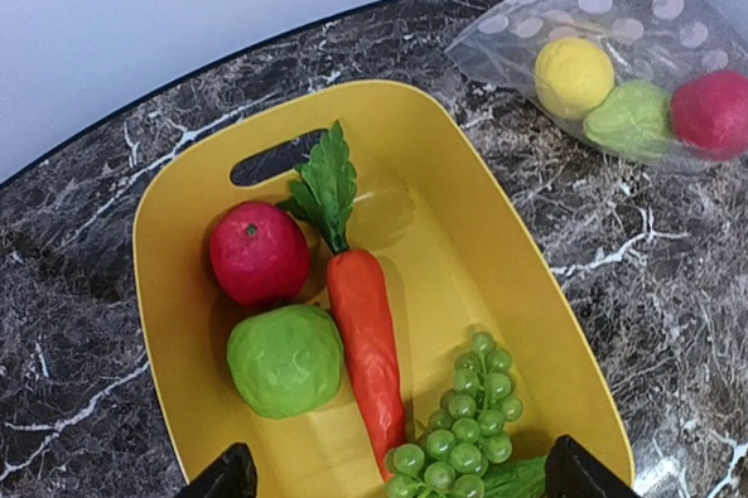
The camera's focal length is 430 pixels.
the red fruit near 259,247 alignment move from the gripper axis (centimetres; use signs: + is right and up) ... (-9.2, -3.3)
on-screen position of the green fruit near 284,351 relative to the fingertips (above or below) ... above
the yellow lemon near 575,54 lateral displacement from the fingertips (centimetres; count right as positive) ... 14.3
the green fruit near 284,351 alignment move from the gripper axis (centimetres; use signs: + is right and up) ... (-6.7, -7.4)
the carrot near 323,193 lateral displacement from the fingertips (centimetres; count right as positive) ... -5.2
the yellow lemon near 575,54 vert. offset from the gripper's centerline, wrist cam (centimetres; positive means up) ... 9.6
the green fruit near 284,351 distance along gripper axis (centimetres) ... 13.2
